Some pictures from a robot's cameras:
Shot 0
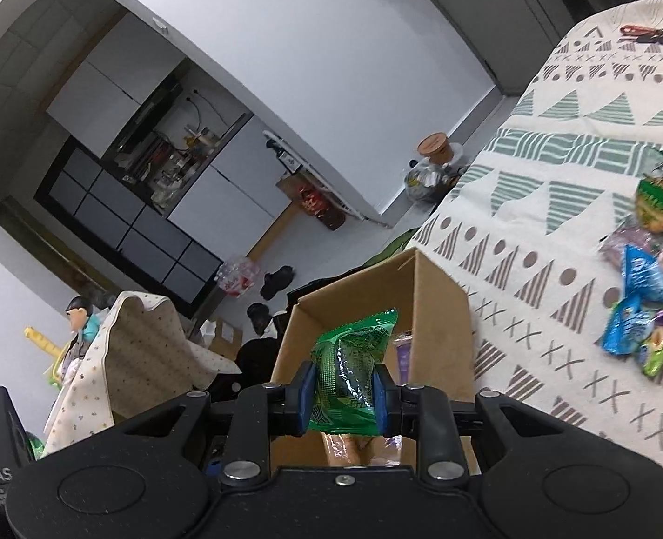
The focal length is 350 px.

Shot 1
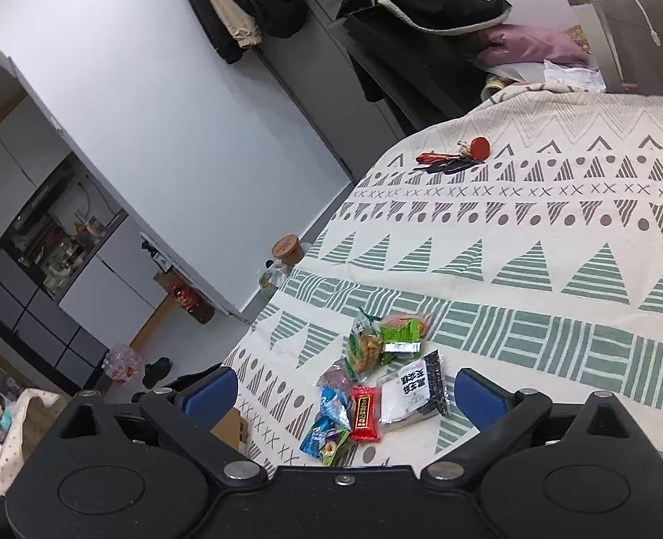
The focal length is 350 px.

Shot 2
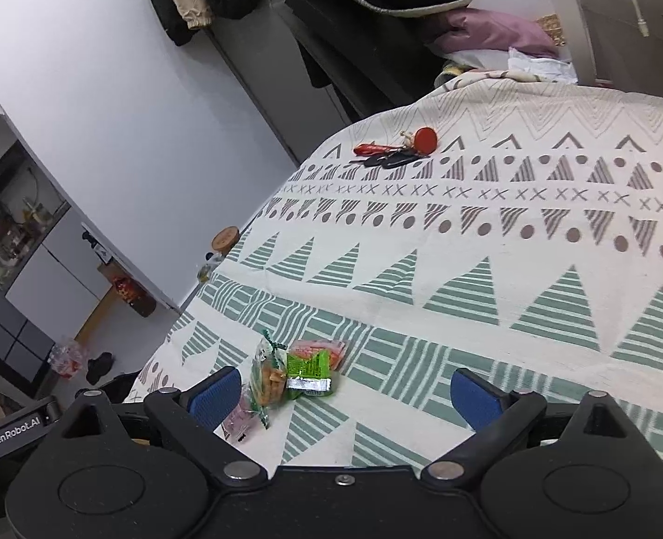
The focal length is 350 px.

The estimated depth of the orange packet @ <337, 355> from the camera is 0.299 metres.
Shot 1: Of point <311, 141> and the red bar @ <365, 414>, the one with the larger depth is point <311, 141>.
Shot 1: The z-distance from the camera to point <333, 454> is 0.300 metres.
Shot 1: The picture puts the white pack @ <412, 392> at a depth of 0.289 metres.
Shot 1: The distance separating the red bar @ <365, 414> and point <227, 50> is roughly 1.480 metres.
